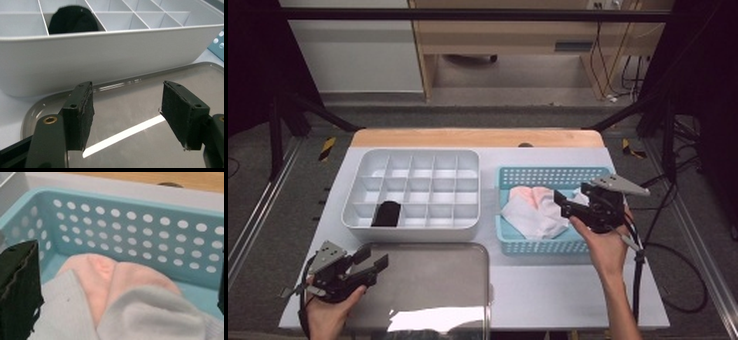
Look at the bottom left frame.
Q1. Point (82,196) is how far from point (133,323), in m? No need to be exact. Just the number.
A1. 0.12

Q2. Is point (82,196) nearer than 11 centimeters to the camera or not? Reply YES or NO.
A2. NO

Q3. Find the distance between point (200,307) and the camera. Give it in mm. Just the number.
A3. 263

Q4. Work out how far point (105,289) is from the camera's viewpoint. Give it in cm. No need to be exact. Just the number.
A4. 27

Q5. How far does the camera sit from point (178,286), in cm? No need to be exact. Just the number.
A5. 28

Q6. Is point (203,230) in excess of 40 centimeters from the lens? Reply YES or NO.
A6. NO

